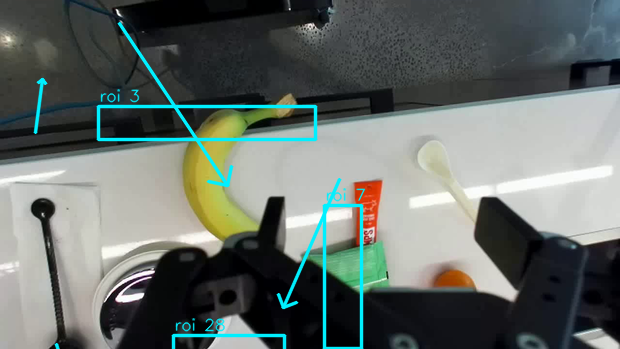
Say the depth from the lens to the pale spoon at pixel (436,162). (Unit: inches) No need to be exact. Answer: The depth is 17 inches.
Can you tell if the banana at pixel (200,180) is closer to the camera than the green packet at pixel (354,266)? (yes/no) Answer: Yes
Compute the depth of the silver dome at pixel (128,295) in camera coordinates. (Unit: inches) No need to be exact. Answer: Estimated at 15 inches.
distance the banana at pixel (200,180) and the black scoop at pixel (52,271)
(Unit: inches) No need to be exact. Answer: About 7 inches apart.
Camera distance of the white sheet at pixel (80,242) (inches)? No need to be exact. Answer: 15 inches or so.
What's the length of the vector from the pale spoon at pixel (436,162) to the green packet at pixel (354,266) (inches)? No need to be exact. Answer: 6 inches
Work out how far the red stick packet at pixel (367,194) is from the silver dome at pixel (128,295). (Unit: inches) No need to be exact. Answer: About 11 inches, straight-line.
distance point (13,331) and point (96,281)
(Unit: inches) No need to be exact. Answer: Around 4 inches.
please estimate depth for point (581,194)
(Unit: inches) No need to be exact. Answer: 19 inches.
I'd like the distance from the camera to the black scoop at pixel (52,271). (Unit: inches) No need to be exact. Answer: Estimated at 15 inches.
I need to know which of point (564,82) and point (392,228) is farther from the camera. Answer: Point (564,82) is the farther one.
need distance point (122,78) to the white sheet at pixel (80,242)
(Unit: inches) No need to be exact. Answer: About 36 inches.
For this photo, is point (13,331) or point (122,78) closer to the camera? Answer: Point (13,331) is the nearer one.
